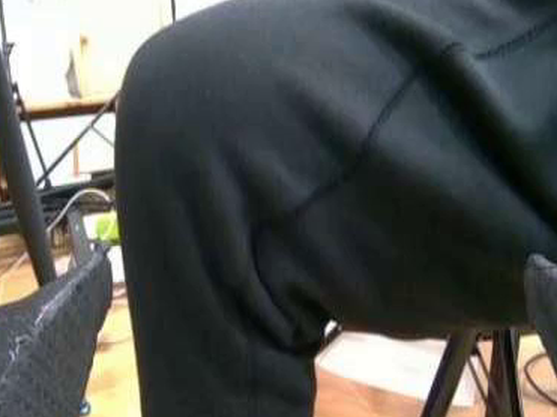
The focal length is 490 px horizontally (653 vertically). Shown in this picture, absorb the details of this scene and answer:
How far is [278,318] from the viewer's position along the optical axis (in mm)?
328

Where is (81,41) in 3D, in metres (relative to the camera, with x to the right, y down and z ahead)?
(-0.847, -0.536, 2.104)

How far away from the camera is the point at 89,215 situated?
76.66 inches

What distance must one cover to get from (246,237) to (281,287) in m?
0.036

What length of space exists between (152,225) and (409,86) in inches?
6.81

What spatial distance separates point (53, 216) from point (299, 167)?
6.104 ft

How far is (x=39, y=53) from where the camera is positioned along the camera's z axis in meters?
2.263

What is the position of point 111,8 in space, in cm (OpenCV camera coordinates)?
(-72.5, -64.7, 213.5)

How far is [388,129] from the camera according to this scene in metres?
0.298

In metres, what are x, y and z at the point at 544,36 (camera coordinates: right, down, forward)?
(0.160, -0.077, 0.302)

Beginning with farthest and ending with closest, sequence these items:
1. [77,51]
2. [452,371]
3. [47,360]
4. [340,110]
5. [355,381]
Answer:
[77,51] → [355,381] → [452,371] → [340,110] → [47,360]

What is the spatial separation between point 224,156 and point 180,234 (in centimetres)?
4.8

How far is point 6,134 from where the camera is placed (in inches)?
33.62

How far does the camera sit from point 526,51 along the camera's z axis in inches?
11.97

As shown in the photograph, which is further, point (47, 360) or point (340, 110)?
point (340, 110)

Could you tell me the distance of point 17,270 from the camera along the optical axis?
66.85 inches

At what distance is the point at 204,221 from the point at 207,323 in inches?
2.18

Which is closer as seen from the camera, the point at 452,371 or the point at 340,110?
the point at 340,110

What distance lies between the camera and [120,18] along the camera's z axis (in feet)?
7.084

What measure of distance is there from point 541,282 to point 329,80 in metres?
0.207

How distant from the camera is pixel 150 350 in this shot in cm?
33.9

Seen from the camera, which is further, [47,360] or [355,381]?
[355,381]

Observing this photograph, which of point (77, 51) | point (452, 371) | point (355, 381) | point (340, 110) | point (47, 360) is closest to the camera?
point (47, 360)
